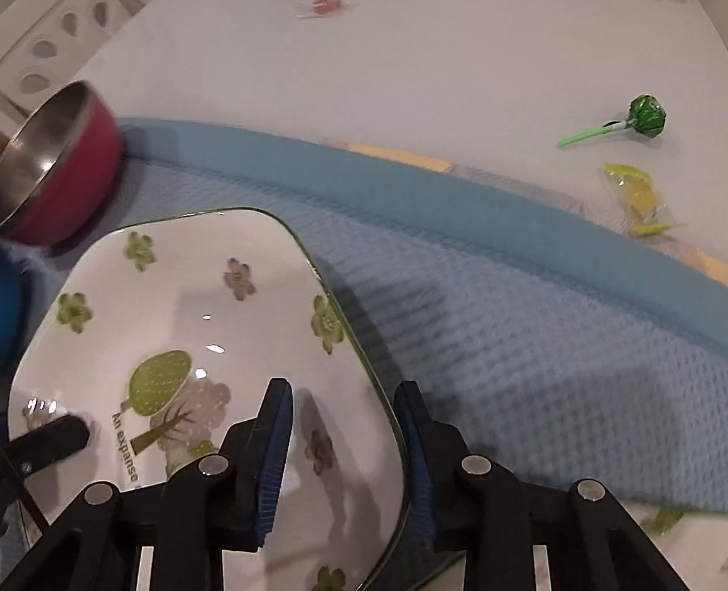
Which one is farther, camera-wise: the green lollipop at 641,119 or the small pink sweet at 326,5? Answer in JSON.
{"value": "small pink sweet"}

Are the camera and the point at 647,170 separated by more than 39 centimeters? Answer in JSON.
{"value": false}

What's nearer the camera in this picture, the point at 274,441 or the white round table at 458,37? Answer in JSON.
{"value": "point at 274,441"}

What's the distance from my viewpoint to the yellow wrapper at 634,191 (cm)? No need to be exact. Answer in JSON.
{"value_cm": 16}

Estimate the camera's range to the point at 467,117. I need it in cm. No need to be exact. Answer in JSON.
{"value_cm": 19}

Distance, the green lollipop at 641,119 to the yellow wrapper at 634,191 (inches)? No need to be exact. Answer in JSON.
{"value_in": 2}

